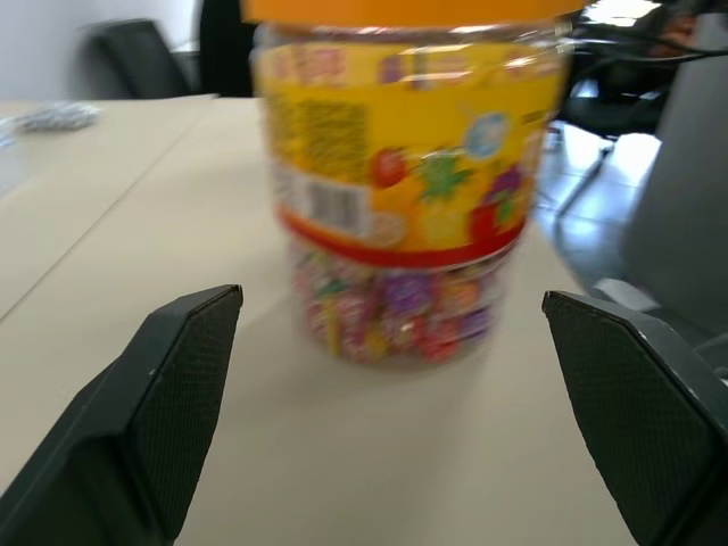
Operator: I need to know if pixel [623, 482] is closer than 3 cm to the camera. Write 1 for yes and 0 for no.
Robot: 0
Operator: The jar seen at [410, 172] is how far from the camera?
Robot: The depth is 19 cm.
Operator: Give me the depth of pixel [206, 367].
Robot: The camera is 8 cm from pixel [206, 367].
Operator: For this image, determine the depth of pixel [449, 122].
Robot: 17 cm from the camera.
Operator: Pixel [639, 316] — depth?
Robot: Roughly 8 cm.
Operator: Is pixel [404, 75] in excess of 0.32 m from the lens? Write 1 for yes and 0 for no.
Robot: 0
